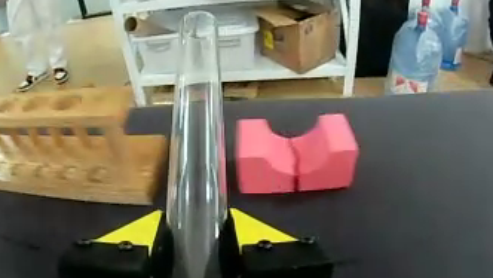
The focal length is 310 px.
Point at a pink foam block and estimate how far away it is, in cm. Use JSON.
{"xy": [265, 153], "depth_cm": 20.6}
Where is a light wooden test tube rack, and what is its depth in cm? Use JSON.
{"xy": [61, 143], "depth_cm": 27.2}
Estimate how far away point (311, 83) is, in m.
1.665
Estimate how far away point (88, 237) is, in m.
0.204
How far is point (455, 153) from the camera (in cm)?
21.2
